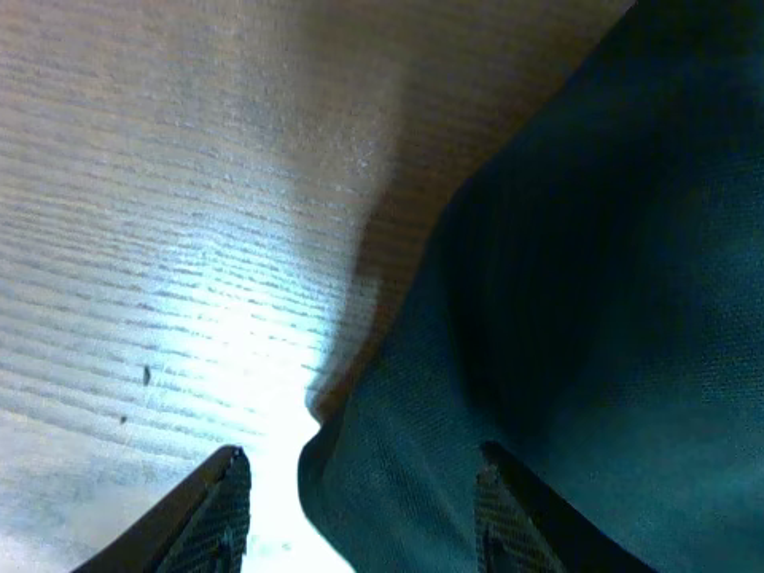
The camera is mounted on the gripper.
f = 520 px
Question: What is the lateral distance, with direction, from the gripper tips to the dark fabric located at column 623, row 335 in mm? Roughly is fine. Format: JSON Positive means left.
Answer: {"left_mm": -54}

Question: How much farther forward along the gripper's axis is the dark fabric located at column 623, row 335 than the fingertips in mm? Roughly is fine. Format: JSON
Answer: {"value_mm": 15}

